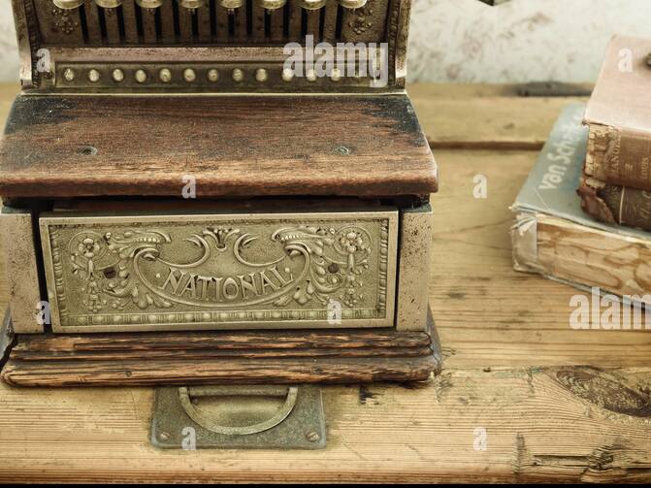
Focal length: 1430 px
How long is the wooden shelf on register at 213,146 in reality (mm)? Answer in a sentence.
I make the wooden shelf on register at 213,146 about 249 mm.
how far away is the embossed drawer panel at 220,271 from the wooden shelf on register at 213,146
Use mm. Tell me briefly.
74 mm
Depth estimate for the embossed drawer panel at 220,271, please. Use mm. Answer in a sentence.
It's roughly 848 mm from the lens.
From end to end, how long is the embossed drawer panel at 220,271 (mm)? Tell me briefly.
Roughly 207 mm.
